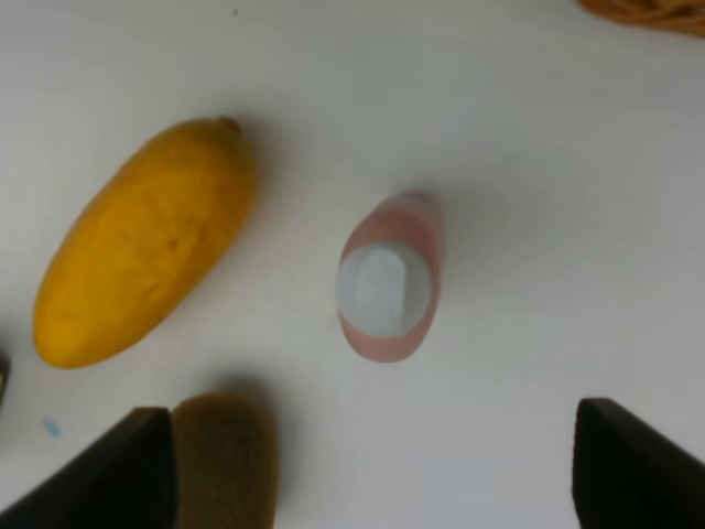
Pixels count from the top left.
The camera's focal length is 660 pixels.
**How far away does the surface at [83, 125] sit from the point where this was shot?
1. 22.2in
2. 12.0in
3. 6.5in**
2

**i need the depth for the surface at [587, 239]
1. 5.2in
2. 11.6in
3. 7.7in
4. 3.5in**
2

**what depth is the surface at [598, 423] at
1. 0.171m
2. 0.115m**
2

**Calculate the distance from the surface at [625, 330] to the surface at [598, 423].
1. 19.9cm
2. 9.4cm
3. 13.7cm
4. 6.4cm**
1

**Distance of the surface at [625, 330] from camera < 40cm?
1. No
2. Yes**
2

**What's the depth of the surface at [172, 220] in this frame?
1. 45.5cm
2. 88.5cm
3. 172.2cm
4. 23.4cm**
4

